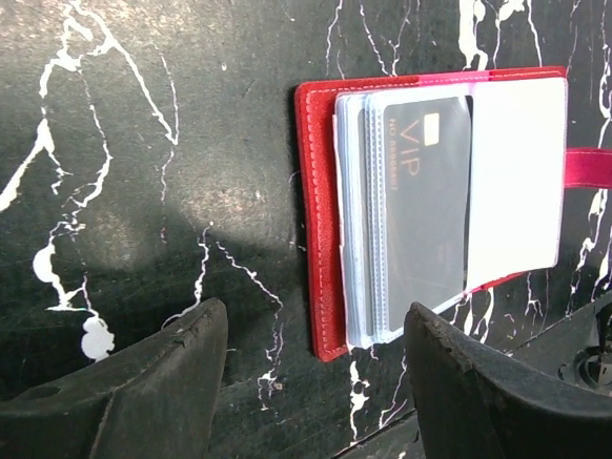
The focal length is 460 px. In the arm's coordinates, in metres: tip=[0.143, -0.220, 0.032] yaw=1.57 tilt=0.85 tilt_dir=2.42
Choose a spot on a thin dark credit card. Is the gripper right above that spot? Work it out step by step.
Thin dark credit card: at (425, 125)
Where the gripper would land: (280, 293)
Gap right in the image: about 0.053 m
Gap up in the image: about 0.058 m
Image right, in the arm's axes = (cos(yaw), sin(yaw)) = (cos(1.57), sin(1.57)) = (0.001, 1.000)
Image up, in the arm's axes = (-sin(yaw), cos(yaw)) = (-1.000, 0.001)
Move = gap right * image right + gap up * image up = 0.053 * (0.001, 1.000) + 0.058 * (-1.000, 0.001) = (-0.058, 0.053) m
Goal = tip + move = (0.143, -0.220) + (-0.058, 0.053) = (0.085, -0.167) m
Length of the move = sqrt((-0.058)^2 + 0.053^2) = 0.079 m
Lined up (within 0.02 m)? 0.079 >= 0.02, so no
